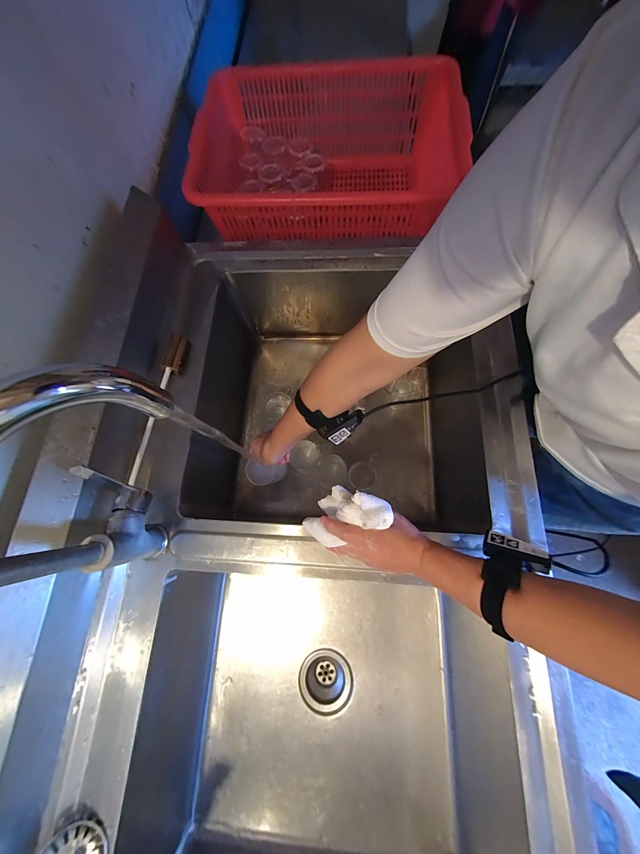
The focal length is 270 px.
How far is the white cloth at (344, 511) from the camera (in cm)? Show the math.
Opposite edges: (304, 529), (384, 499)
Real size ≈ 11.9 cm
Size in pixels = √((384 - 304)² + (529 - 499)²) = 85 px
Depth = focal length · real size / size in pixels = 270 · 11.9 / 85 = 37.8 cm
